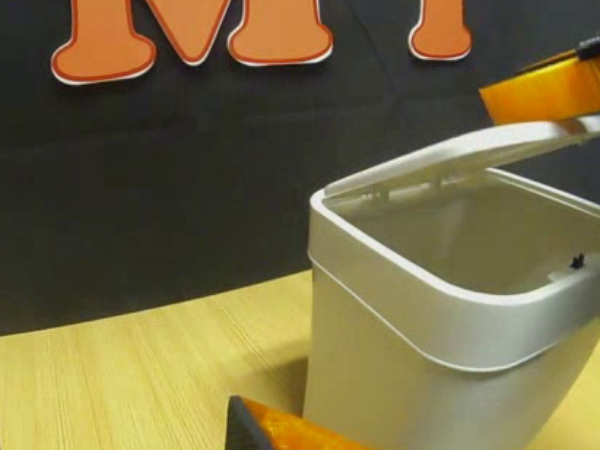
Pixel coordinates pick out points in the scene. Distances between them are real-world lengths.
Judging from the image, how far is the point at (158,420) from the point at (279,363)?
17.4 cm

Who is nearer to the camera, the point at (279,363) or the point at (158,420)?
the point at (158,420)

How far is the point at (196,424) from the point at (154,336)?
18.6 cm

Hey, which is nearer the camera, the point at (100,29) or the point at (348,129)?
the point at (100,29)

Is the point at (168,328) nearer to the camera than the point at (196,424), or the other way round?
the point at (196,424)

What depth does the camera see the point at (154,336) at?
59.9 cm

